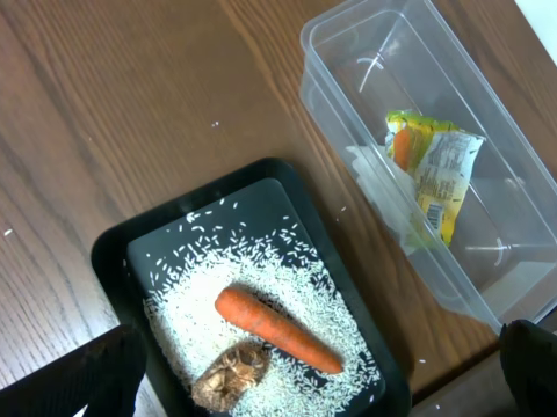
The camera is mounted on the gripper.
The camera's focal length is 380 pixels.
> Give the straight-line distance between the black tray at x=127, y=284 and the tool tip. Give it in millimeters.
The gap between the jaw tips and the black tray is about 300 mm.
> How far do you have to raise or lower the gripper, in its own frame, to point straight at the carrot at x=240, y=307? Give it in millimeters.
The gripper's vertical error to the carrot at x=240, y=307, expressed in its own frame, is 152 mm down.
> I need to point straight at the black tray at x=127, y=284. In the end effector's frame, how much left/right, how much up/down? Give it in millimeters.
To center the black tray at x=127, y=284 on the tool axis, the gripper moves 176 mm left and 137 mm down.
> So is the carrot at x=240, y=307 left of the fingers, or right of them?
With respect to the fingers, the carrot at x=240, y=307 is located on the left.
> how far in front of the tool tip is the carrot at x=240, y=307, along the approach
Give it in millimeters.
Along the gripper's pointing direction, the carrot at x=240, y=307 lies ahead of the fingertips by 189 mm.
